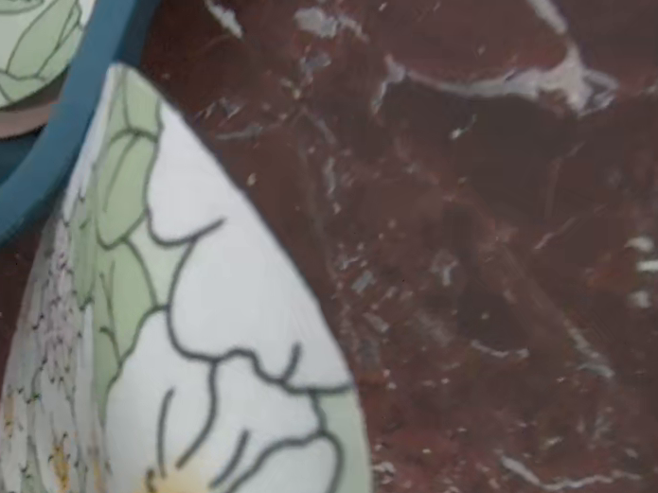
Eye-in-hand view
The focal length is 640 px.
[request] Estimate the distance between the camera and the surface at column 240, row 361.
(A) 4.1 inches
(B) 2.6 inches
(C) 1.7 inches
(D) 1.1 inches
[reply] (B)
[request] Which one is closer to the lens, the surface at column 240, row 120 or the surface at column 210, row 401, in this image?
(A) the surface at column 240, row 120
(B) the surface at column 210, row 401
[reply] (B)
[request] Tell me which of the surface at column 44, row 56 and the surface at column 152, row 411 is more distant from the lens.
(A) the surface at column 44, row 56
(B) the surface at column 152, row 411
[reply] (A)
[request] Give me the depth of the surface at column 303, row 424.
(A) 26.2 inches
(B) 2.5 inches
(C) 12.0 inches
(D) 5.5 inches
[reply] (B)
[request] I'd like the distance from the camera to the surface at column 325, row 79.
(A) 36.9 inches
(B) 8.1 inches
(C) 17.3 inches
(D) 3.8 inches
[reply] (B)
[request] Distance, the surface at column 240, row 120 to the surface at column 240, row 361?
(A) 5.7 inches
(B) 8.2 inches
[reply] (A)
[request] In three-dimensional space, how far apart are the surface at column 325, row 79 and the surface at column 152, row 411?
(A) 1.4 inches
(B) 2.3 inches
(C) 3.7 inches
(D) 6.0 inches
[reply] (D)
